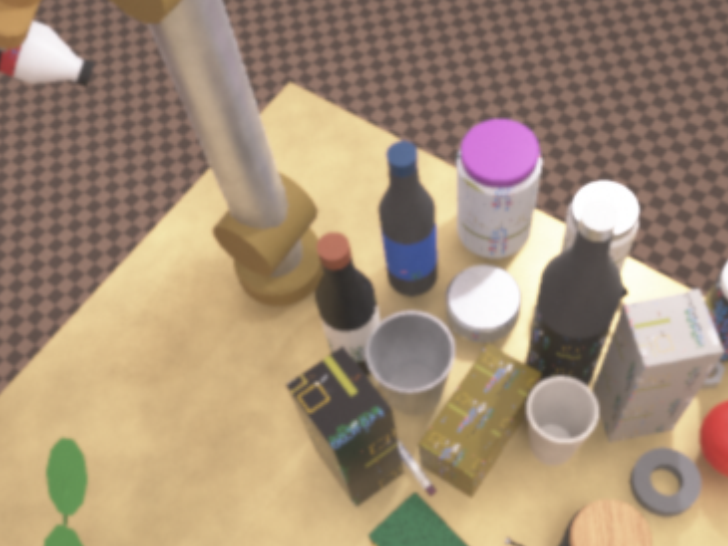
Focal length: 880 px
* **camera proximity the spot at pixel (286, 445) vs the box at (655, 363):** The box at (655, 363)
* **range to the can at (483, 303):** 0.968 meters
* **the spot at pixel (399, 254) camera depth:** 0.941 meters
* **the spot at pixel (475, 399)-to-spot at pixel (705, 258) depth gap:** 0.928 meters
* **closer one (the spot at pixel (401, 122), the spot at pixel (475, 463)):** The spot at pixel (475, 463)
